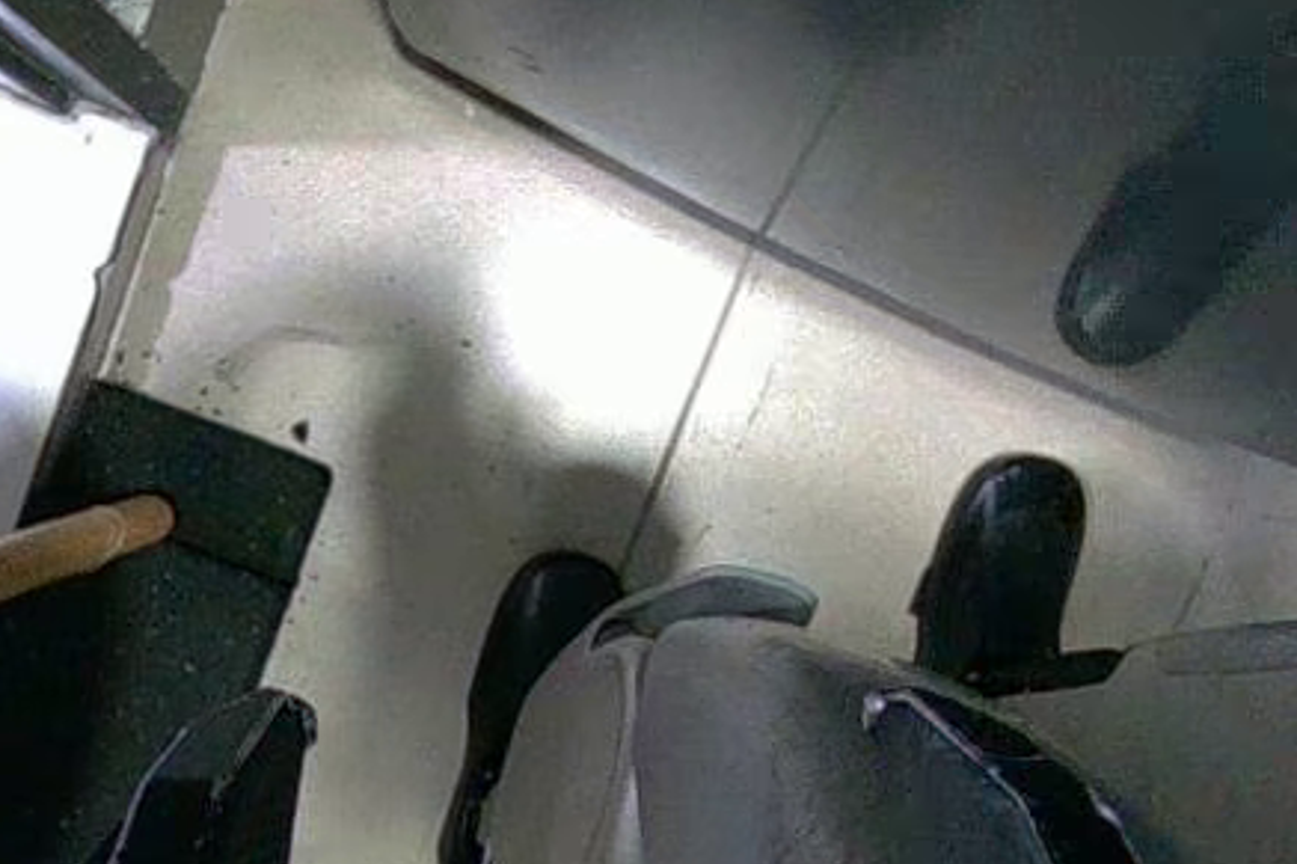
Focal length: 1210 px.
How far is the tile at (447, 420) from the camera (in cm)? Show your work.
Real size: about 26.7 cm
Endpoints: (139, 297), (641, 498)
Apparent size = sqrt((641 - 139)^2 + (498 - 297)^2) = 541 px
Distance from the camera = focal length * real size / apparent size = 1210 * 26.7 / 541 = 59.7 cm
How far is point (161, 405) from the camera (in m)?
0.594
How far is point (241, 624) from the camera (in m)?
0.604
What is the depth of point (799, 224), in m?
0.514
